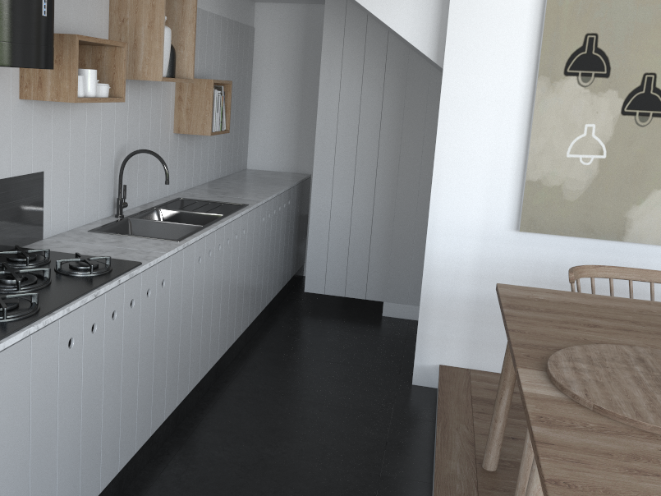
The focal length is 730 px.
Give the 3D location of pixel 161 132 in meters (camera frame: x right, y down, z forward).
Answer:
(-1.01, -0.69, 4.23)

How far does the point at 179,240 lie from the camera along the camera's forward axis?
3236 millimetres

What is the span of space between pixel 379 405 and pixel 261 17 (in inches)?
139

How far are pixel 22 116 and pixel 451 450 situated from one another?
7.36ft

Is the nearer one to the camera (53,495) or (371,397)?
(53,495)

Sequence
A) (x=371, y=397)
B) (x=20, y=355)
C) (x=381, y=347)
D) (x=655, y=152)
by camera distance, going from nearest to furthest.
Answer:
1. (x=20, y=355)
2. (x=655, y=152)
3. (x=371, y=397)
4. (x=381, y=347)

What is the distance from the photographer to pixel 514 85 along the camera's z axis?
377cm

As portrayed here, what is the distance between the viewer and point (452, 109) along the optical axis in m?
3.84

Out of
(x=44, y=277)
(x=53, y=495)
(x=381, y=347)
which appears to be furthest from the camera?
(x=381, y=347)

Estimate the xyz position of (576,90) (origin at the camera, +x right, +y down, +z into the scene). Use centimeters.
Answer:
(121, -78, 368)

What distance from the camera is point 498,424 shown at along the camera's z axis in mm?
2959

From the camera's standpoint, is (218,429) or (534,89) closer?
(218,429)

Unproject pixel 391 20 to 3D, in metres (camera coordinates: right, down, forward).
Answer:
(0.33, -1.25, 3.96)

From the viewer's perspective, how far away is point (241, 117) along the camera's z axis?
5886mm

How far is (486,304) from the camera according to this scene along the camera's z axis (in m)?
4.02

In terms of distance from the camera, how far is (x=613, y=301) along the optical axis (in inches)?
110

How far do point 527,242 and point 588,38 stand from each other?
42.0 inches

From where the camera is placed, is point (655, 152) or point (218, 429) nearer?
point (218, 429)

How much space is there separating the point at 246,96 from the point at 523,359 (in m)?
4.34

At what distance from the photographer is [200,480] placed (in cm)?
298

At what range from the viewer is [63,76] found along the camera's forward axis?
2.70m

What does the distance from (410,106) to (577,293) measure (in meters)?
2.49

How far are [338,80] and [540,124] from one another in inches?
69.9
